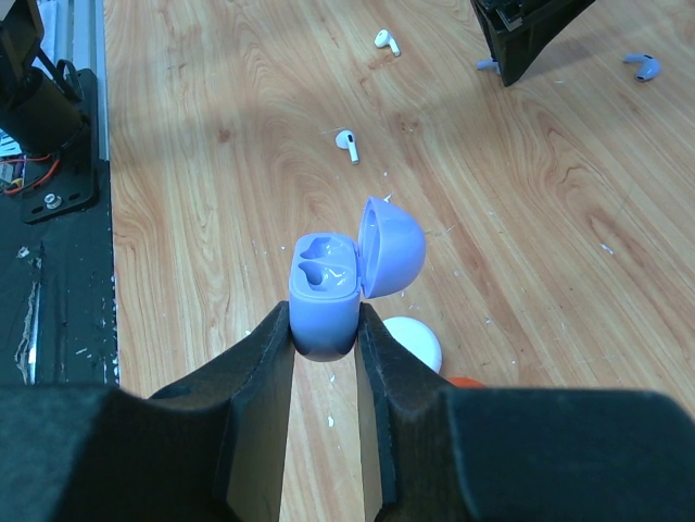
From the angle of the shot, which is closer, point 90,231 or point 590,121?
point 590,121

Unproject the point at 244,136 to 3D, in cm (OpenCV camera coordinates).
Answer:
(-9.3, -11.3, 39.3)

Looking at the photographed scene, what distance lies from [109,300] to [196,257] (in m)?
0.076

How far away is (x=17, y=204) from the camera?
1.286 ft

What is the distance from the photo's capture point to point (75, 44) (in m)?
0.516

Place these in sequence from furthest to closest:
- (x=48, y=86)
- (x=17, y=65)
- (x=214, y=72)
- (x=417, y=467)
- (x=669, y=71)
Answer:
1. (x=214, y=72)
2. (x=48, y=86)
3. (x=669, y=71)
4. (x=17, y=65)
5. (x=417, y=467)

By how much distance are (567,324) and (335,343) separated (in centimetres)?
20.8

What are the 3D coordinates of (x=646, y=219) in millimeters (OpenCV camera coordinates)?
(211, -27, 292)

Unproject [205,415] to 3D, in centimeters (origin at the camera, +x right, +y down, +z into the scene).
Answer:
(-1.5, 1.7, 4.5)

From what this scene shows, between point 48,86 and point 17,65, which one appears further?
point 48,86

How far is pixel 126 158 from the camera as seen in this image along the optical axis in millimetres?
406

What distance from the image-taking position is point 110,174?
1.313ft

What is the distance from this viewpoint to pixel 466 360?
0.877 feet

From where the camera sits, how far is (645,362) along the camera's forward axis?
250 millimetres

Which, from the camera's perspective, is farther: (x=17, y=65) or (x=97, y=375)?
(x=17, y=65)

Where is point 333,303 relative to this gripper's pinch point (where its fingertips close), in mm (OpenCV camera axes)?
(4, -7, -35)

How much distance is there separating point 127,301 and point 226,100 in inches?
8.64

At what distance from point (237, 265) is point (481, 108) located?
0.245m

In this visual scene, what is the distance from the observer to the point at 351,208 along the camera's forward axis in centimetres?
33.6

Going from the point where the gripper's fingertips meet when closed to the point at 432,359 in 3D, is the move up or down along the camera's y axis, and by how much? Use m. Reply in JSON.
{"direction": "down", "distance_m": 0.041}

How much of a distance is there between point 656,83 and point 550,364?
26.2 cm

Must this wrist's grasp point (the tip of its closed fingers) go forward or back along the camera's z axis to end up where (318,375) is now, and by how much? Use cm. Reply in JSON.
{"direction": "forward", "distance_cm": 12.9}

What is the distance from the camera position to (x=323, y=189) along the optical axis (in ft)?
1.144

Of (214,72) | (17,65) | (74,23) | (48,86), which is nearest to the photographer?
(17,65)

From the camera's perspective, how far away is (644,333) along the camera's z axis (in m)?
0.257

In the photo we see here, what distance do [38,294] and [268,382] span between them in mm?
348

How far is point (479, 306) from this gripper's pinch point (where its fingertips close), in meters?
0.165
